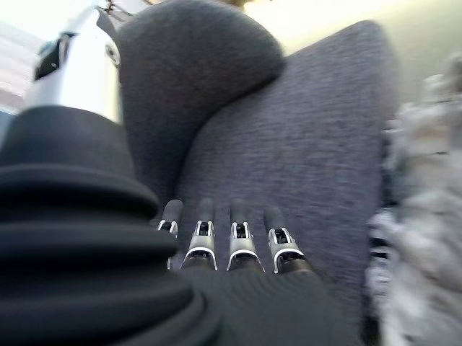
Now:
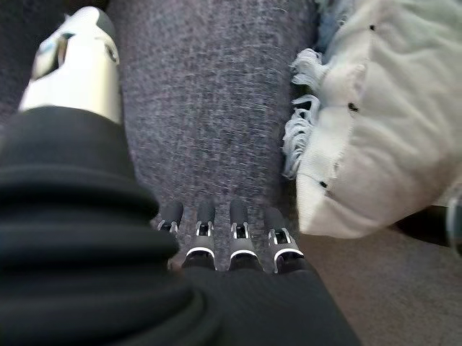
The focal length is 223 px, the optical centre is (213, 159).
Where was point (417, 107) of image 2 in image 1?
out of view
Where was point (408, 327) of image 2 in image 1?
out of view
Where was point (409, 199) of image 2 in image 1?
out of view
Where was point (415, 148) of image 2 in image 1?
out of view
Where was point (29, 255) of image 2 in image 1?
on the gripper
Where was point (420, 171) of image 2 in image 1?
out of view
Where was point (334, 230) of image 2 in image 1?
out of view
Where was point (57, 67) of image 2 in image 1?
on the gripper
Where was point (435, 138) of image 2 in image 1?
out of view
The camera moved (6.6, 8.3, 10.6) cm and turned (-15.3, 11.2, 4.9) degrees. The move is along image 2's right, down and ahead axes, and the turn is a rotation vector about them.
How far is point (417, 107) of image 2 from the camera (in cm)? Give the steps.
Same point in image 1: out of view, so can't triangulate
Depth ≈ 19.1 cm
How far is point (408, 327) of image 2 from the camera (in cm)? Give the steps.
Same point in image 1: out of view, so can't triangulate
Depth ≈ 42.9 cm
